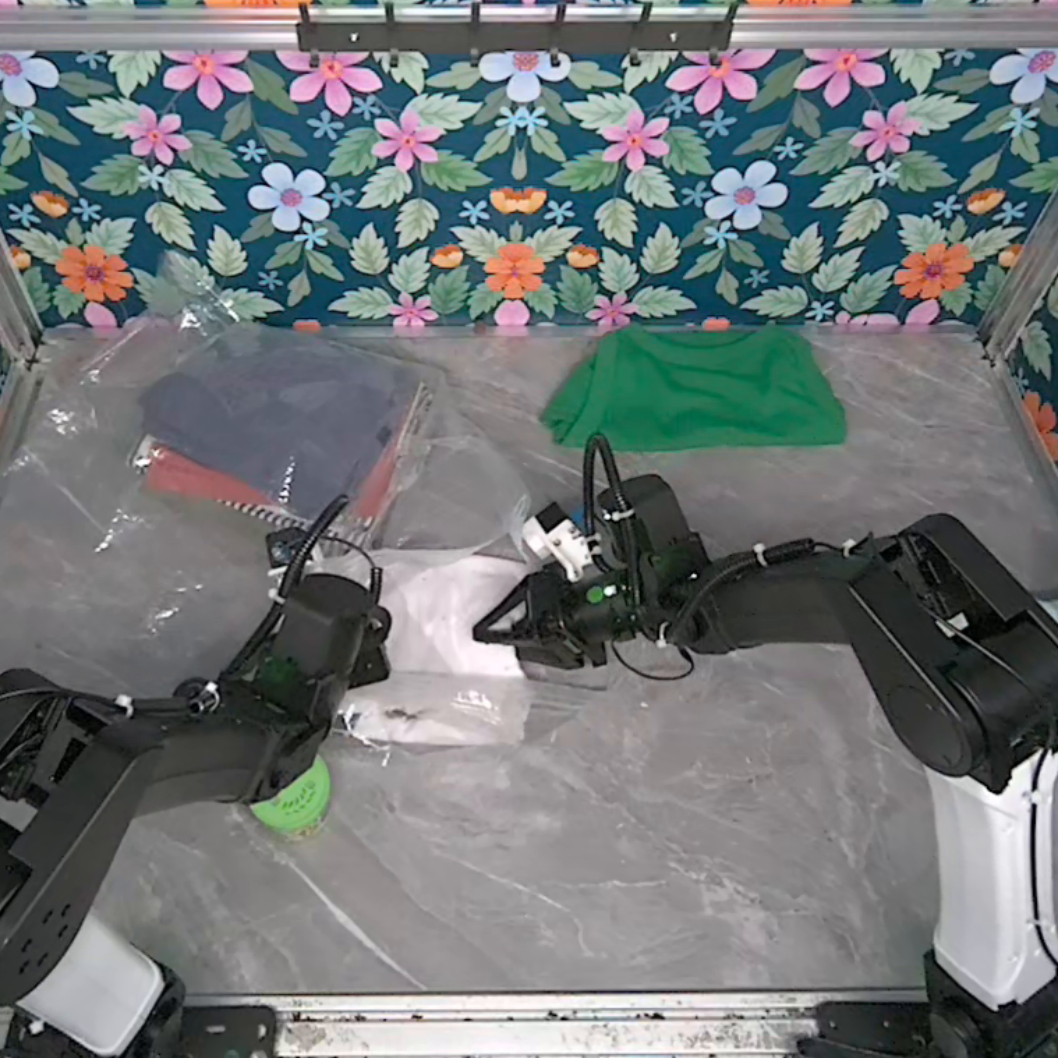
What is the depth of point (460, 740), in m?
0.90
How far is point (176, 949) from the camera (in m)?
0.80
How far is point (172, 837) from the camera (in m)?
0.86
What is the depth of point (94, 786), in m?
0.48
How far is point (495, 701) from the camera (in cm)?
84.4
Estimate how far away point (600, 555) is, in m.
0.93
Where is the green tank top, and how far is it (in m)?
(637, 397), 1.131 m
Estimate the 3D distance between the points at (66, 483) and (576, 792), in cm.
61.6
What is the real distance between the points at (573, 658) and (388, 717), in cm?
17.2
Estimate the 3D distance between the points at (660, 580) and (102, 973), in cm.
47.8
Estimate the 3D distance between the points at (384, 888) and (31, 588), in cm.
45.4
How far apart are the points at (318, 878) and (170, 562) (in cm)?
35.0
